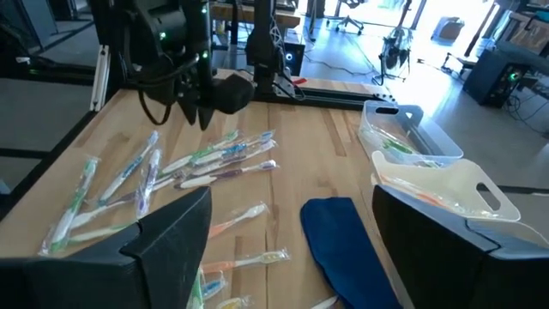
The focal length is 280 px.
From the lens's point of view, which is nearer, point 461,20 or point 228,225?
point 228,225

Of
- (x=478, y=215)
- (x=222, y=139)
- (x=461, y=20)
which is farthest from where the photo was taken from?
(x=461, y=20)

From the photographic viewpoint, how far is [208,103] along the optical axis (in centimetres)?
41.4

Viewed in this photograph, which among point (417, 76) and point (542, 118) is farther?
point (417, 76)

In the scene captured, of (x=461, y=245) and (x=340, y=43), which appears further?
(x=340, y=43)

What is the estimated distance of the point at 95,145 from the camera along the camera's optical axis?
0.52 metres

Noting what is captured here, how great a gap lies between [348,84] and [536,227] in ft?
5.55

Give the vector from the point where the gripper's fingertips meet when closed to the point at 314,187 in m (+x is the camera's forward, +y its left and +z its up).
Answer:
(0.396, -0.064, -0.046)

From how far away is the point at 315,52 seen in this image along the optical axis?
11.902 ft

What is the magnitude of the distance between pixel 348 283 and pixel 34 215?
44.1cm

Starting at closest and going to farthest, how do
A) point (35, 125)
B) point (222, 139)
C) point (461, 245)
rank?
point (461, 245) → point (222, 139) → point (35, 125)

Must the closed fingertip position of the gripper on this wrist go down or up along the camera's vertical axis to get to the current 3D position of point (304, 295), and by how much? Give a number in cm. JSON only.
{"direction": "down", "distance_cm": 16.2}

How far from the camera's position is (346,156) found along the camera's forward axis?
1.937ft

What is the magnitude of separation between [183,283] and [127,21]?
307 millimetres

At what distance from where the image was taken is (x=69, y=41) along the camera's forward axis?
292.1 cm

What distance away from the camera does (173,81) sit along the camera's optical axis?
0.34 m

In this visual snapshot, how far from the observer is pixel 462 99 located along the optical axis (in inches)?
120.09

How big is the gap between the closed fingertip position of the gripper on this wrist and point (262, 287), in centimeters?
28.6

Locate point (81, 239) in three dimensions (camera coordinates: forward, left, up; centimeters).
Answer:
(36.3, 25.2, -11.6)

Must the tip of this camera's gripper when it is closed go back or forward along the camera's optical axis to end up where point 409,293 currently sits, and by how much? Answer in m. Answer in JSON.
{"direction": "back", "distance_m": 0.024}

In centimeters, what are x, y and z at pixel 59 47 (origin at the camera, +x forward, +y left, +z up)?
(277.0, 214.2, 104.3)

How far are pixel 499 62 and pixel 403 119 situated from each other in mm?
3031

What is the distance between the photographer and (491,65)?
2905 millimetres

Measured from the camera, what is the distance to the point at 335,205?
472 millimetres

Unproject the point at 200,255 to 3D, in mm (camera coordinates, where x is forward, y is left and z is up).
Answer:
(93, 24, -35)

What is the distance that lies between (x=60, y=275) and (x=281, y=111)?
68.1cm
